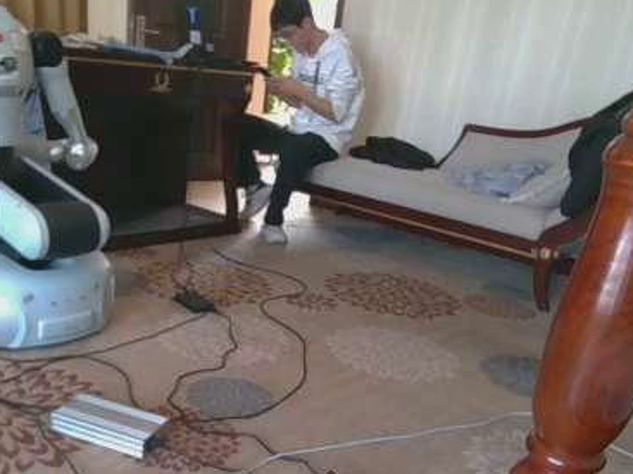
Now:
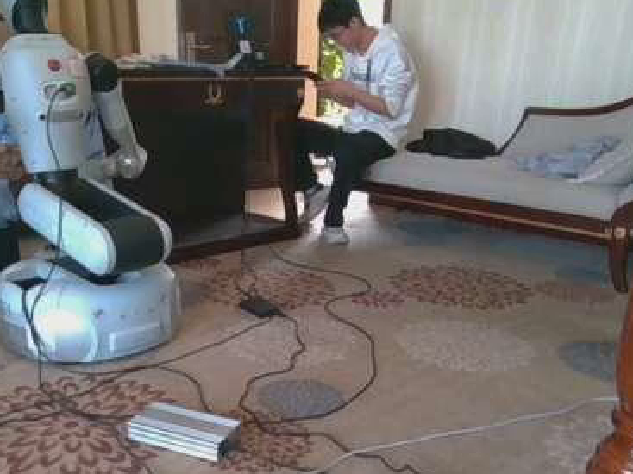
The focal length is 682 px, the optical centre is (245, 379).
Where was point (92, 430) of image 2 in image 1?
[14, 419]
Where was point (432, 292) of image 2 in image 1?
[365, 298]
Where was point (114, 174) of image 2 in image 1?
[57, 160]
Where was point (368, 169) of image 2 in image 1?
[311, 171]
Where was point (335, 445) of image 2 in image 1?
[262, 447]
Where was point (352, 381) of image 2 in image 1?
[282, 383]
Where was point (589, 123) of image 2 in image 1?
[523, 145]
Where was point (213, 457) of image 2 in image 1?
[138, 454]
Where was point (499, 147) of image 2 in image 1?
[438, 160]
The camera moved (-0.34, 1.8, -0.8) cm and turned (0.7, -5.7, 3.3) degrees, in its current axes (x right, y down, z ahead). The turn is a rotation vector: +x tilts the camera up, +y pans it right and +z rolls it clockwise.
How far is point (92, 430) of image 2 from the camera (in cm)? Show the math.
Same point in image 1: (14, 419)
Lens distortion: small
Without the rotation = (14, 419) rotated by (-0.7, 5.7, -3.3) degrees = (90, 437)
Shift in y = 437 − 430 = 7 px, too small to triangulate
Estimated depth ≈ 170.8 cm
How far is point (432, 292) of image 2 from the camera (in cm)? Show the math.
Same point in image 1: (365, 298)
Lens distortion: small
Without the rotation = (365, 298) rotated by (-0.7, 5.7, -3.3) degrees = (431, 296)
Shift in y = 296 − 292 = 4 px, too small to triangulate
Estimated depth ≈ 275.0 cm
